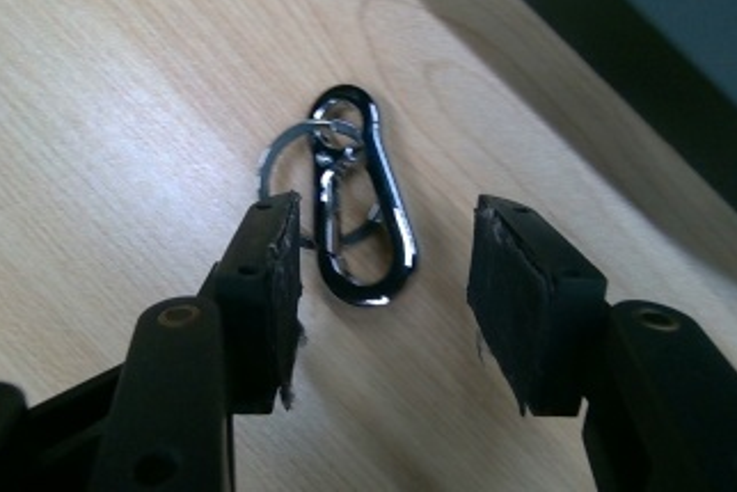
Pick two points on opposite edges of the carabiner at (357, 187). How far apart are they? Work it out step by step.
True span ≈ 5.0 cm
Edge pixels: (343, 85), (374, 305)
Apparent span = √((374 − 343)² + (305 − 85)²) = 222 px
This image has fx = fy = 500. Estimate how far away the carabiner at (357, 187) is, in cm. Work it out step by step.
Distance = focal length × true span ÷ apparent span = 500 × 5.0 ÷ 222 = 11.3 cm
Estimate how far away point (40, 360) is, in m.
0.126
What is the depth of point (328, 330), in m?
0.119
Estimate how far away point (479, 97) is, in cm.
11.3
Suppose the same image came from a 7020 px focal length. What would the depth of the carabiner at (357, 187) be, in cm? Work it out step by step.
Distance = focal length × true span ÷ apparent span = 7020 × 5.0 ÷ 222 = 158.1 cm
